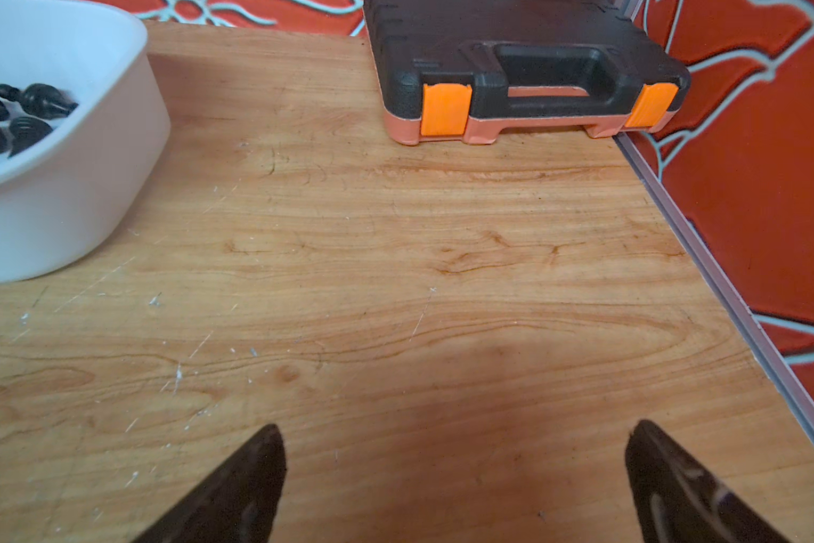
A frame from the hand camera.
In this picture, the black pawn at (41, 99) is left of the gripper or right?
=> Left.
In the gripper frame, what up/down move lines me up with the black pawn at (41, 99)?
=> Up by 0.058m.
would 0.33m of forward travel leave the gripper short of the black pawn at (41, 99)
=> No.
